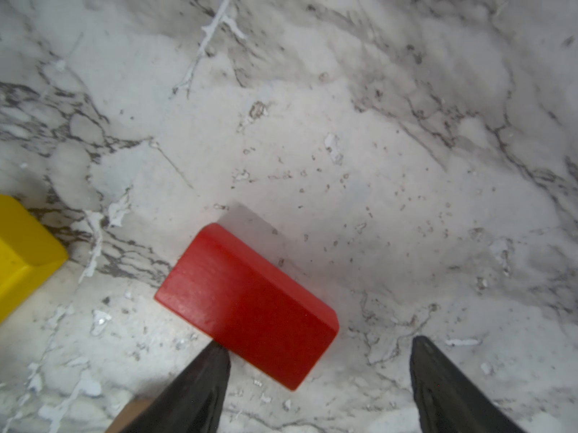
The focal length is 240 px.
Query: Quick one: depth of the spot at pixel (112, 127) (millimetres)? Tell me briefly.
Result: The camera sees the spot at pixel (112, 127) at a depth of 97 mm.
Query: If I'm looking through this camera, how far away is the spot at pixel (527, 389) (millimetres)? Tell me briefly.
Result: From the viewpoint of this photo, the spot at pixel (527, 389) is 105 mm away.
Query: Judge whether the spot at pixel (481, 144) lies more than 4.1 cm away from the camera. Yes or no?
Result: Yes
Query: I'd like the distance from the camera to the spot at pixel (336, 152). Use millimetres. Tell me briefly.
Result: The range from the camera to the spot at pixel (336, 152) is 96 mm.
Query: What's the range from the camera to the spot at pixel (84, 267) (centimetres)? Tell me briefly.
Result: The depth of the spot at pixel (84, 267) is 10.1 cm.
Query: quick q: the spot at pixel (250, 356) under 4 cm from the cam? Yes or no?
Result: No
